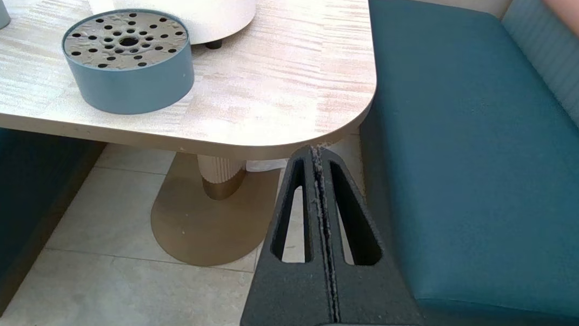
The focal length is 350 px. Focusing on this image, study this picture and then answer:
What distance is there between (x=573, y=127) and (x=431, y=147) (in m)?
0.397

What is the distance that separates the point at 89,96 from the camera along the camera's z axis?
1.040 ft

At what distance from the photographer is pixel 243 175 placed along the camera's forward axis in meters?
1.212

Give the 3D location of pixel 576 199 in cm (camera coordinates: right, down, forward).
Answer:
(58.0, 7.4, 70.8)

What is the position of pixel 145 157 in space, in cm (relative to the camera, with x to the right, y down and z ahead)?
(-53.7, -1.9, 126.9)

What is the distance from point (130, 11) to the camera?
1.247 ft

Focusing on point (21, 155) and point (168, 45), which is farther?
point (21, 155)

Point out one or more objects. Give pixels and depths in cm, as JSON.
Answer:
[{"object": "drip tray", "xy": [128, 60], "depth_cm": 32.0}]

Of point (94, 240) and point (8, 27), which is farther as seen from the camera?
point (94, 240)

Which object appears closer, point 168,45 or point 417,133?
point 168,45

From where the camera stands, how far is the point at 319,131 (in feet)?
1.129

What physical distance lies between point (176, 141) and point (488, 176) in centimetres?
65.7

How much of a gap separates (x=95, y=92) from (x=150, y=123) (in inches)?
2.09

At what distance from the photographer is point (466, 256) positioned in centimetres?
59.6

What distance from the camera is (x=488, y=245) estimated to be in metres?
0.615

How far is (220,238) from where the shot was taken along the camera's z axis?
1.075m

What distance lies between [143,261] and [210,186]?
1.009ft

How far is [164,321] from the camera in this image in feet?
2.915
